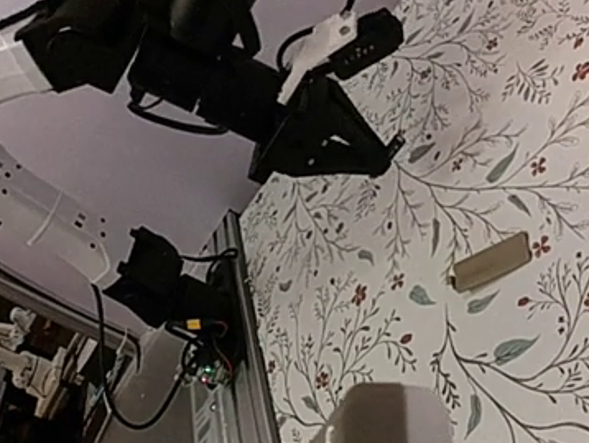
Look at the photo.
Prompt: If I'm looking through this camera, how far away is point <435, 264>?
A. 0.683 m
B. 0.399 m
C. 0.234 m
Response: B.

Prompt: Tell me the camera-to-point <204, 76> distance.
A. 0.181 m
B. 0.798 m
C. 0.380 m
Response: C.

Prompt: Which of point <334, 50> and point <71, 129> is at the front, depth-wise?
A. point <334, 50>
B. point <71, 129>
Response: A.

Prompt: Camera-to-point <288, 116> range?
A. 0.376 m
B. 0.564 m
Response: A.

